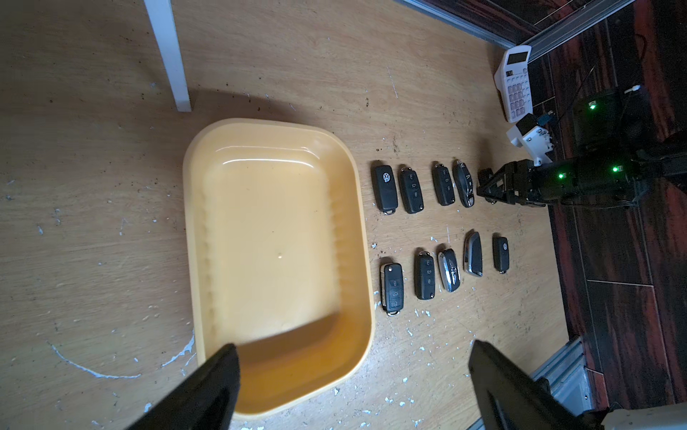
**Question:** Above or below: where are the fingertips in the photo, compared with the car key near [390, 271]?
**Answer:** In the photo, the fingertips are below the car key near [390, 271].

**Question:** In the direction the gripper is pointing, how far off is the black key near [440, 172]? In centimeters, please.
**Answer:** About 35.1 cm.

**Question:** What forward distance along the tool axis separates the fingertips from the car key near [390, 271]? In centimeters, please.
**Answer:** About 21.7 cm, forward only.

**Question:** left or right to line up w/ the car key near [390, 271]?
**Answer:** right

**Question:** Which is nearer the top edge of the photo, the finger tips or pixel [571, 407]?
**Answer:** The finger tips are closer to the top edge than pixel [571, 407].

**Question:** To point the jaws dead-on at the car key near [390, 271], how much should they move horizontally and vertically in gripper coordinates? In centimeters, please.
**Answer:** The sideways and vertical offset from the gripper's axis to the car key near [390, 271] is 5.6 cm right and 13.4 cm down.

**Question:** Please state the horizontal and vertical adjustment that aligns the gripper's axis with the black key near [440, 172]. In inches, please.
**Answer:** Move the gripper 6.2 in right and 1.5 in down.

